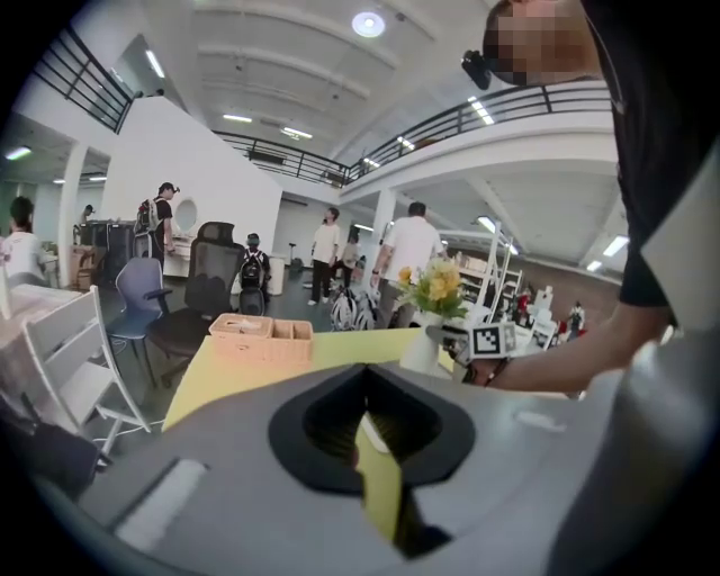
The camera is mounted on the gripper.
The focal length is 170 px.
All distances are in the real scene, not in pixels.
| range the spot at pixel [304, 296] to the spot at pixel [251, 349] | 2724 mm |
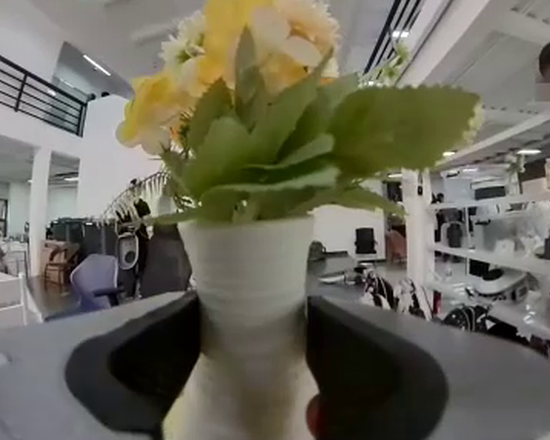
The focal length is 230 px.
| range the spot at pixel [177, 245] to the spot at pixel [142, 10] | 5093 mm |
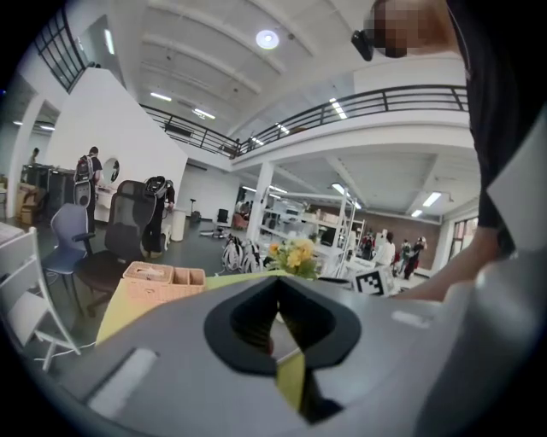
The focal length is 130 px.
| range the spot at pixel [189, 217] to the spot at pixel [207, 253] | 2734 mm |
